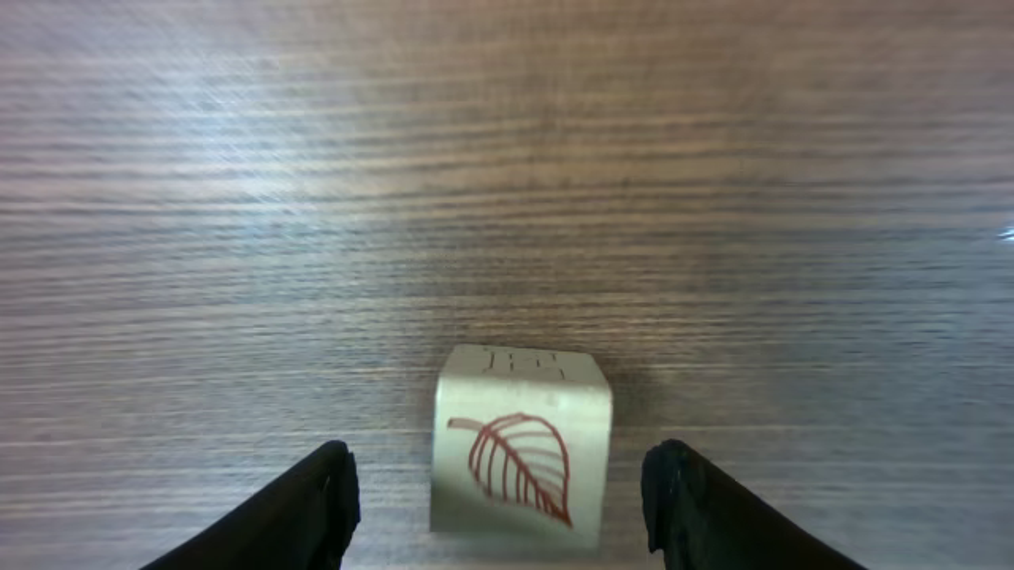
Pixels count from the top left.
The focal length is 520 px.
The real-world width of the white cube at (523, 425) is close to 1.2 inches.
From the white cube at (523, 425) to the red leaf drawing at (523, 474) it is 0.3 inches.
